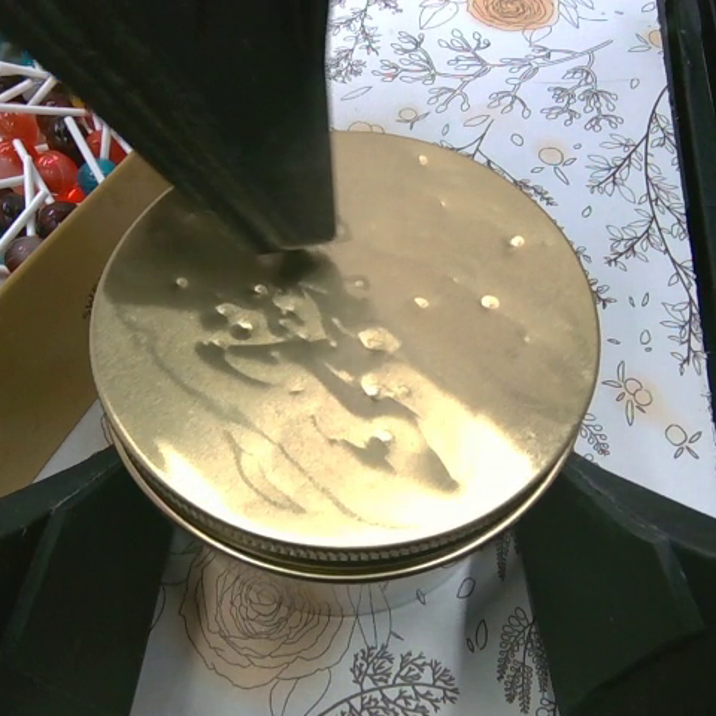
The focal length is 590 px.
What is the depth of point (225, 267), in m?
0.097
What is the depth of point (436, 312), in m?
0.093
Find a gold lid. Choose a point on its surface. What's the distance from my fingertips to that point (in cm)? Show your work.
Where the fingertips would meet: pixel (343, 434), depth ~ 14.9 cm
Gold lid: pixel (352, 406), depth ~ 8.5 cm
Forward = object depth - fingertip depth = 8.5 - 14.9 = -6.4 cm
Right of the fingertips ~ 0.2 cm
Down from the fingertips ~ -1.2 cm
Total distance = sqrt(forward**2 + right**2 + down**2) = sqrt((-6.4)**2 + 0.2**2 + (-1.2)**2) = 6.5 cm
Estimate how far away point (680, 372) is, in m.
0.164
